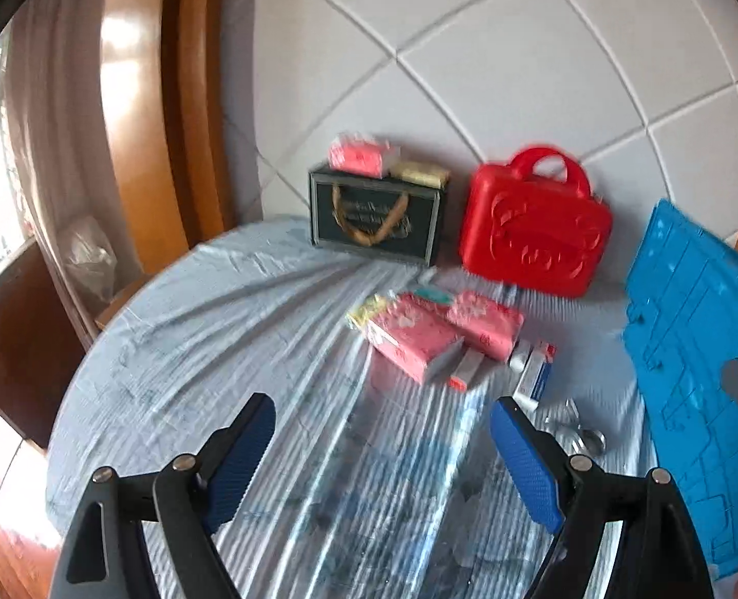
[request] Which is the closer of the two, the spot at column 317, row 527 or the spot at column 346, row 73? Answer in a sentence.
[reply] Weighing the spot at column 317, row 527 against the spot at column 346, row 73 for camera distance, the nearer is the spot at column 317, row 527.
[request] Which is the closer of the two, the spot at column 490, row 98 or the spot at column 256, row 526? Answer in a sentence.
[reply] Weighing the spot at column 490, row 98 against the spot at column 256, row 526 for camera distance, the nearer is the spot at column 256, row 526.
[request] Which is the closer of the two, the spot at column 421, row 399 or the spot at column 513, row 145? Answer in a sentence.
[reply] Weighing the spot at column 421, row 399 against the spot at column 513, row 145 for camera distance, the nearer is the spot at column 421, row 399.
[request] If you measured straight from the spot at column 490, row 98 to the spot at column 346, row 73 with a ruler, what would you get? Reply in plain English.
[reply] Straight-line distance, the spot at column 490, row 98 to the spot at column 346, row 73: 31.5 cm.
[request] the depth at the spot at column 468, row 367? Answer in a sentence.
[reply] The image puts the spot at column 468, row 367 at a depth of 43.6 cm.
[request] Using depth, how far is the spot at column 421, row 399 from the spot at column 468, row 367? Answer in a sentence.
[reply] Measured in 3D, the distance from the spot at column 421, row 399 to the spot at column 468, row 367 is 8.8 cm.
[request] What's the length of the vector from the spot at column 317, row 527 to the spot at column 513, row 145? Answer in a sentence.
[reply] As the crow flies, the spot at column 317, row 527 to the spot at column 513, row 145 is 75.5 cm.
